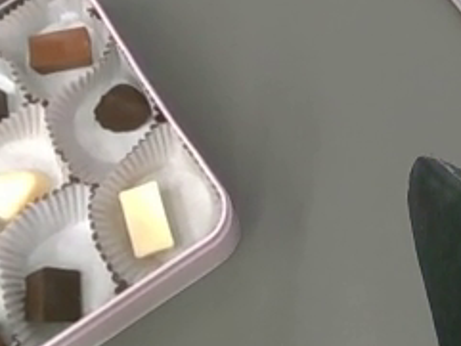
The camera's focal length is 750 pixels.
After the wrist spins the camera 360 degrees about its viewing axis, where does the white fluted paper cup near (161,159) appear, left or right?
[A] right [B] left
B
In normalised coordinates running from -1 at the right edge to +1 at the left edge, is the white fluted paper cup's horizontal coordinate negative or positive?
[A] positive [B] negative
A
